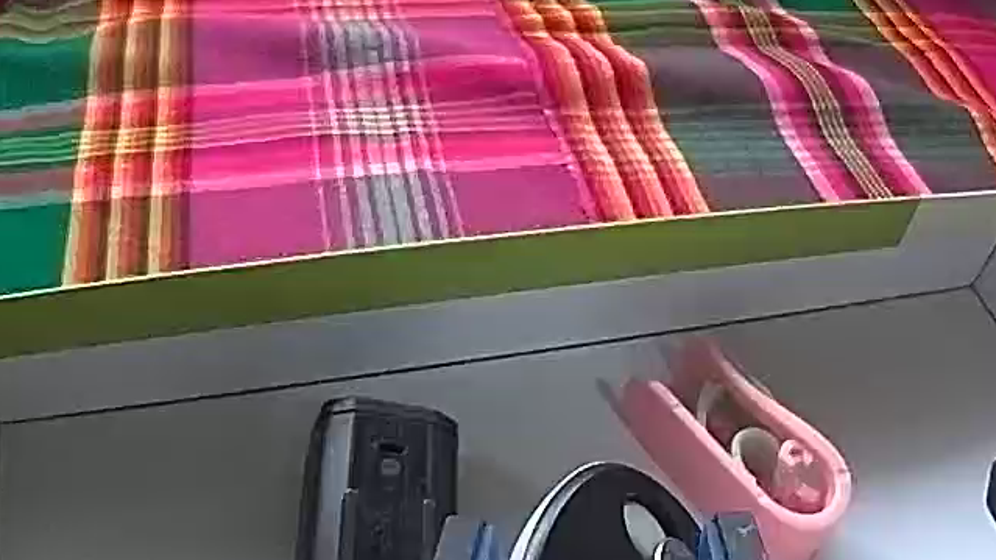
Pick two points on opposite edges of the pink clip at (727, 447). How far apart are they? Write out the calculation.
True size ≈ 4.4 cm
Opposite edges: (649, 379), (826, 532)
Size in the image = √((826 − 649)² + (532 − 379)²) = 234 px
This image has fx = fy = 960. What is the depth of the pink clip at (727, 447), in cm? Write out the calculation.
Distance from the camera = focal length × true size ÷ size in the image = 960 × 4.4 ÷ 234 = 18.1 cm
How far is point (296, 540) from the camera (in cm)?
16.3
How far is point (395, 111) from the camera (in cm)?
25.1
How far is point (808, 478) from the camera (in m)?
0.176
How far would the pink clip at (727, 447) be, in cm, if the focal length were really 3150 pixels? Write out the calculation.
Distance from the camera = focal length × true size ÷ size in the image = 3150 × 4.4 ÷ 234 = 59.2 cm
